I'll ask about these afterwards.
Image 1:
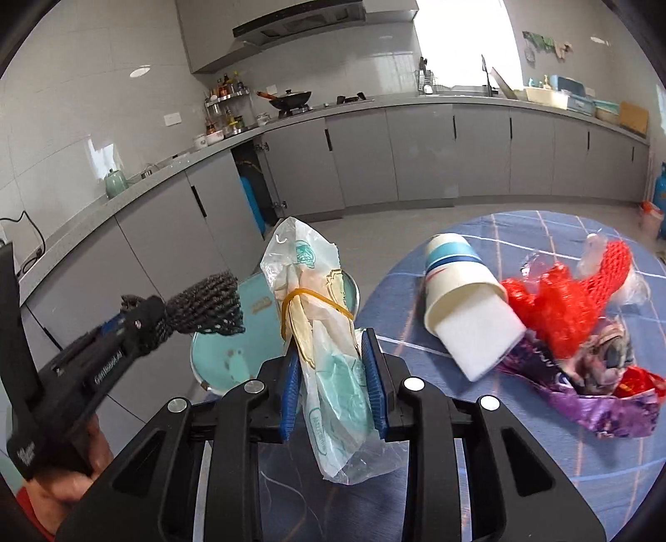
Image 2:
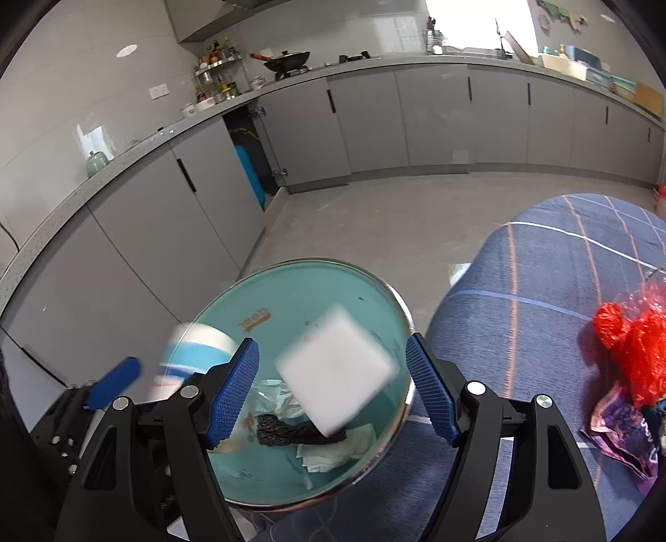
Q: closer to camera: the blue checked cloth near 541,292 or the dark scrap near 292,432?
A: The blue checked cloth.
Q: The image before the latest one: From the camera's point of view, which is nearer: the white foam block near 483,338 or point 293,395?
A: Point 293,395.
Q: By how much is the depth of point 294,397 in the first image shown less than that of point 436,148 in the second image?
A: 126.1 cm.
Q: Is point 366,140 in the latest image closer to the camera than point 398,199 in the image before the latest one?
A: Yes.
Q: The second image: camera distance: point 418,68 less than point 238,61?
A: Yes.
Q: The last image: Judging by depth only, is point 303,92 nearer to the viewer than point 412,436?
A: No.
